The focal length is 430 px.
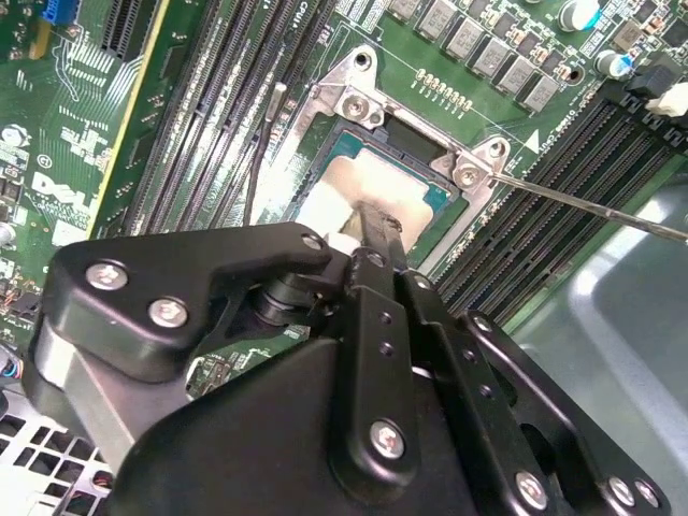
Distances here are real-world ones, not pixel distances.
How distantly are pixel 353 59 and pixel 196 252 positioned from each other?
0.287ft

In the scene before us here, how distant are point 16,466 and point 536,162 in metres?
0.289

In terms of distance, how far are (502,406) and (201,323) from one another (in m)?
0.059

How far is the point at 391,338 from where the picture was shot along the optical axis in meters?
0.086

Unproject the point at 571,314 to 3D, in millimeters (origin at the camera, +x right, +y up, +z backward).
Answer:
(94, -24, -173)

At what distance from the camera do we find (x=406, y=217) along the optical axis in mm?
157

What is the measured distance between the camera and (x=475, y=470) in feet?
0.231

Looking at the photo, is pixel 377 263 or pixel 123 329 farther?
pixel 377 263

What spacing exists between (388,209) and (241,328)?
0.075 metres

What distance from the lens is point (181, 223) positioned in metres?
0.165

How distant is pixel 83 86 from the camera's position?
0.466 ft

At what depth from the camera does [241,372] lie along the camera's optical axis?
20.9 centimetres

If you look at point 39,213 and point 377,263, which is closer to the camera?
point 377,263

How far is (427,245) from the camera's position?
0.562 ft

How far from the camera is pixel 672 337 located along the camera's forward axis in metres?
0.136

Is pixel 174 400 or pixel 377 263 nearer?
pixel 174 400

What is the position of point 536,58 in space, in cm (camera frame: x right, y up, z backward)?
(6.3, 6.4, -13.6)
